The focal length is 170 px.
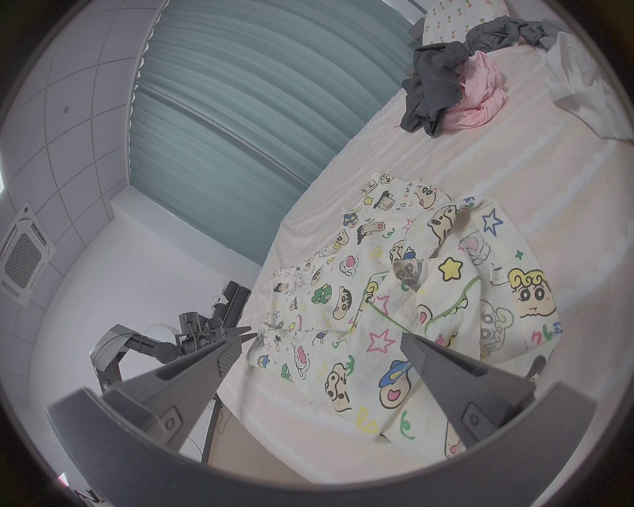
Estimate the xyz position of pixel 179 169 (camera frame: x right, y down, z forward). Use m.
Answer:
(-1.643, -1.010, 1.558)

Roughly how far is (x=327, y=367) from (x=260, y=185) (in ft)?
6.066

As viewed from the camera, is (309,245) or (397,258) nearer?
(397,258)

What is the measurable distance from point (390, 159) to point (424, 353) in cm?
45.6

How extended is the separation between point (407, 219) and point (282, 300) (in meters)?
0.387

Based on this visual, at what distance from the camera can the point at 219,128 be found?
125.6cm

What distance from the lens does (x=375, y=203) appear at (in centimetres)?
32.3

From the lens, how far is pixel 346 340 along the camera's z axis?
181 millimetres

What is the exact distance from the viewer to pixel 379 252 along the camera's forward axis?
24.3 cm

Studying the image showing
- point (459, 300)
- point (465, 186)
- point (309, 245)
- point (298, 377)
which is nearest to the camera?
point (459, 300)

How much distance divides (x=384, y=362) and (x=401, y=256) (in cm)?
12.9

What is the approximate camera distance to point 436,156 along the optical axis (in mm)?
242

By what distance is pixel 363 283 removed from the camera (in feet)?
0.777

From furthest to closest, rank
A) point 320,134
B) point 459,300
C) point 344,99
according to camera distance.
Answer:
1. point 320,134
2. point 344,99
3. point 459,300

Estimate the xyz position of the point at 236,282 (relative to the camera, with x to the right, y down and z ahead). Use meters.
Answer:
(-1.182, 0.422, 2.346)

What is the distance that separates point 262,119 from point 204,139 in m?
0.672

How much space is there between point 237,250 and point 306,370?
258.0 centimetres

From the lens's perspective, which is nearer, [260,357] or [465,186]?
[465,186]

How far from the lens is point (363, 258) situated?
263 millimetres

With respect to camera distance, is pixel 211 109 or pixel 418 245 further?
pixel 211 109

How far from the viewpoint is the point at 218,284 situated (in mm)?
2221

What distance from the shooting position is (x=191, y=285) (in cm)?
199.3

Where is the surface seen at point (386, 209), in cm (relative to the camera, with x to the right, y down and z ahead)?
(12.1, -7.7, 28.0)
